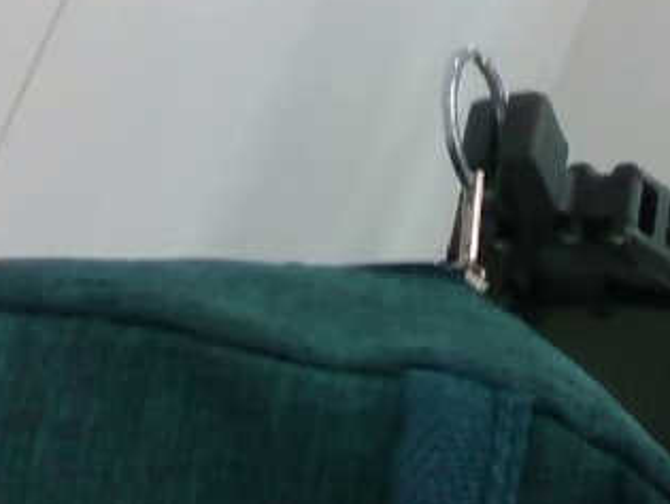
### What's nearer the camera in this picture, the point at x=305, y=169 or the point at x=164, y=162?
the point at x=164, y=162

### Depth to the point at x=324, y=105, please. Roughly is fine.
102 centimetres

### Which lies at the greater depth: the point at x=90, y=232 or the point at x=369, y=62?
the point at x=369, y=62

